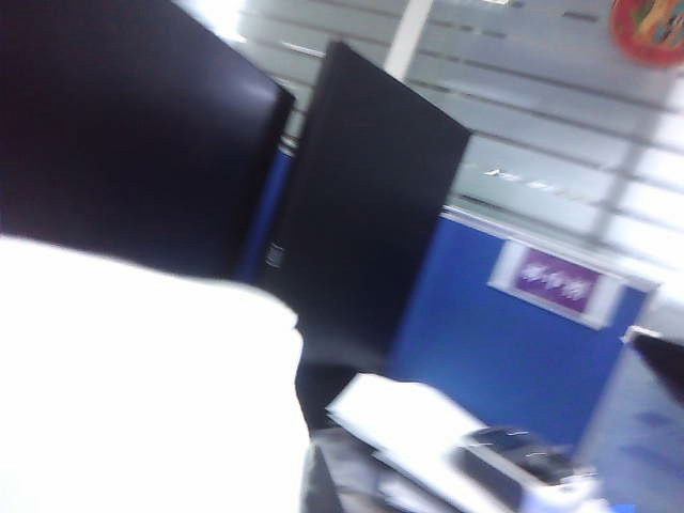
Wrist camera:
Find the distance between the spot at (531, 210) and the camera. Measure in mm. The range from the camera to the spot at (531, 210) is 853 mm.
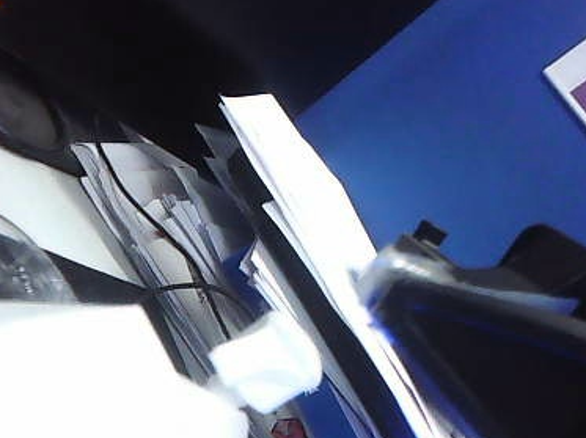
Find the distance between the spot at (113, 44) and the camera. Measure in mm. The range from the camera to the spot at (113, 44) is 513 mm.
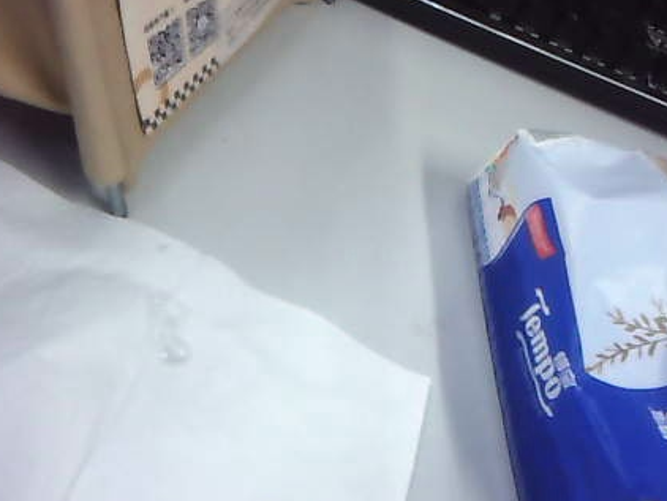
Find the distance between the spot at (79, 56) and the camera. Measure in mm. The range from the camera to the spot at (79, 56) is 204 mm.
